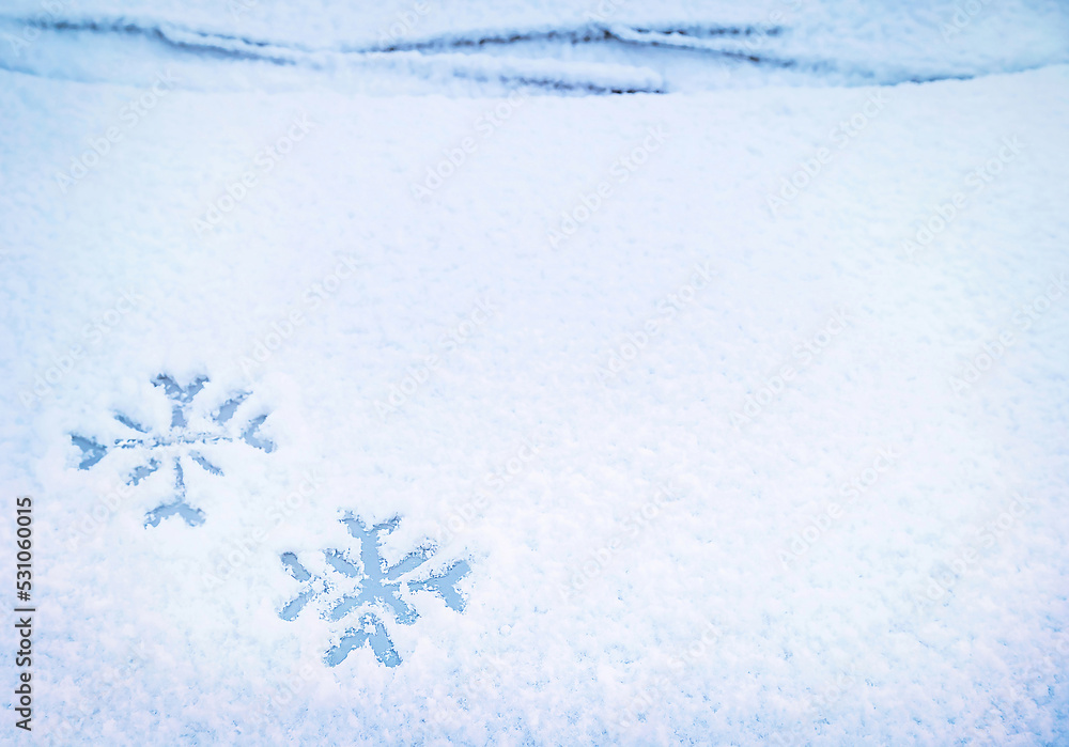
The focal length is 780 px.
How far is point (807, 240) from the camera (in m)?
0.749
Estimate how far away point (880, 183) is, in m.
0.777
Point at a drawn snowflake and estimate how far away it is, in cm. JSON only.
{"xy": [175, 445], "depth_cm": 68.2}
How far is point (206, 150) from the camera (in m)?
0.800
